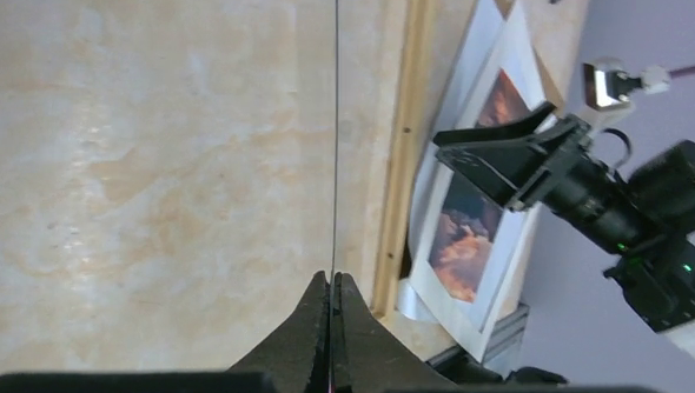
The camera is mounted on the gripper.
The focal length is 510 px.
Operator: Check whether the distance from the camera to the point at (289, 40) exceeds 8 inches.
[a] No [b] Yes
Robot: b
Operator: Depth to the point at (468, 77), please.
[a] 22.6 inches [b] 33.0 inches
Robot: a
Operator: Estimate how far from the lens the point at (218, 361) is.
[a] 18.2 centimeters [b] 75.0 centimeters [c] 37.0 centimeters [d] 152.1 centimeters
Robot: c
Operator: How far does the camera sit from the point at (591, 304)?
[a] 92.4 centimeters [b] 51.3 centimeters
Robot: a
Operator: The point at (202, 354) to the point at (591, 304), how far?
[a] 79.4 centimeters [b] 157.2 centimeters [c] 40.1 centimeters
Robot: a
